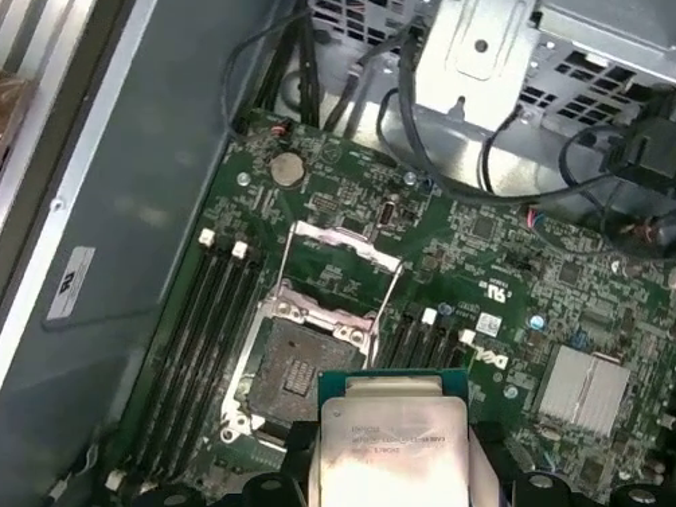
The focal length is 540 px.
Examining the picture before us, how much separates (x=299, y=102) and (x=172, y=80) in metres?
0.123

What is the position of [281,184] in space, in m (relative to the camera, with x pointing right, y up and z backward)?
(-0.033, 0.041, -0.318)

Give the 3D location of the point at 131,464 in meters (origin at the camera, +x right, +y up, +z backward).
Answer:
(-0.120, -0.122, -0.317)

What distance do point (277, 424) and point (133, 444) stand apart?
0.283ft

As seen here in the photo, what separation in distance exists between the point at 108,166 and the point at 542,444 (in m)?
0.276

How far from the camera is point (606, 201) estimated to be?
0.316 meters

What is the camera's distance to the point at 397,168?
32.1 centimetres

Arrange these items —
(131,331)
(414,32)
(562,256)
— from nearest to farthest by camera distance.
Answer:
1. (414,32)
2. (131,331)
3. (562,256)

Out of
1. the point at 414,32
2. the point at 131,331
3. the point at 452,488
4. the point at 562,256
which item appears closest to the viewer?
the point at 452,488

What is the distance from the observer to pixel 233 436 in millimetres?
320

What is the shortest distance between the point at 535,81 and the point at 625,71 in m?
0.055

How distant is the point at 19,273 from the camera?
17.7 centimetres

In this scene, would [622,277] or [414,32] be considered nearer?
[414,32]

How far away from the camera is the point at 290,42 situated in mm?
338

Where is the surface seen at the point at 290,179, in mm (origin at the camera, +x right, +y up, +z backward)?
(-28, 44, -318)

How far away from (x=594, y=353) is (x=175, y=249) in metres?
0.252

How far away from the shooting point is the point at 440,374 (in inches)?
6.52

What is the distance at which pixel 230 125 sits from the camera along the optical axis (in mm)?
298

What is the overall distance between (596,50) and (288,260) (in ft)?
0.649

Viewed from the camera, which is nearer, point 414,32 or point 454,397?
point 454,397

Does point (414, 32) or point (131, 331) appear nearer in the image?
point (414, 32)

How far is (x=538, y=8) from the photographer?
0.240 m

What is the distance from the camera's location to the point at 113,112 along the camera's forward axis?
18.1 cm
